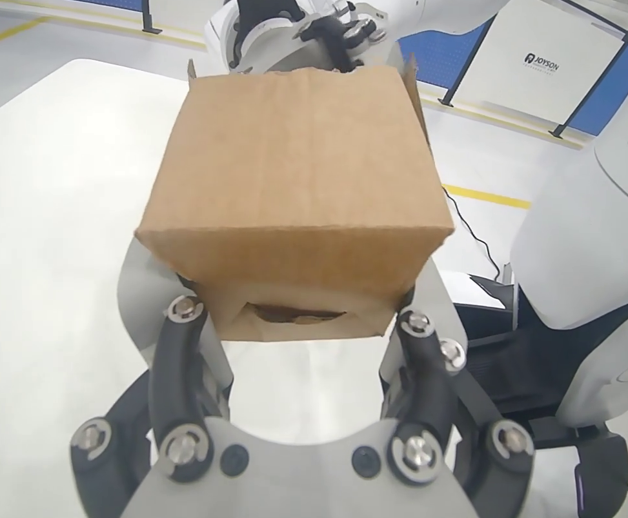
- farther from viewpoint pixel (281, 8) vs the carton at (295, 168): Pixel (281, 8)
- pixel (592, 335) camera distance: 0.40 m
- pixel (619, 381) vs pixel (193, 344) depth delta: 0.32 m
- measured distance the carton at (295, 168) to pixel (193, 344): 0.05 m
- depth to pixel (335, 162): 0.08 m
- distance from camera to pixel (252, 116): 0.10 m
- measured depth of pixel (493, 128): 2.92 m
